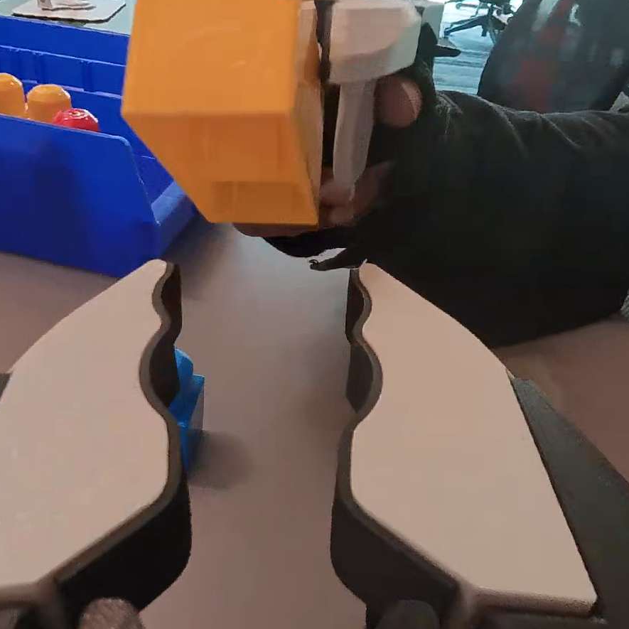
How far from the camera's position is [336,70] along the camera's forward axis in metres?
0.139

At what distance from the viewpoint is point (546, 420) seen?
0.089 meters

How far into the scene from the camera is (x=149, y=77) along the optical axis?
0.100 meters

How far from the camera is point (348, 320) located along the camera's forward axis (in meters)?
0.125

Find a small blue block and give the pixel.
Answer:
(189,405)

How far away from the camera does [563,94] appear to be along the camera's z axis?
1.079m

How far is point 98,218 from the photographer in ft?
1.103

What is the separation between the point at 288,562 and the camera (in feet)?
0.767

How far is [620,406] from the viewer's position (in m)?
0.340
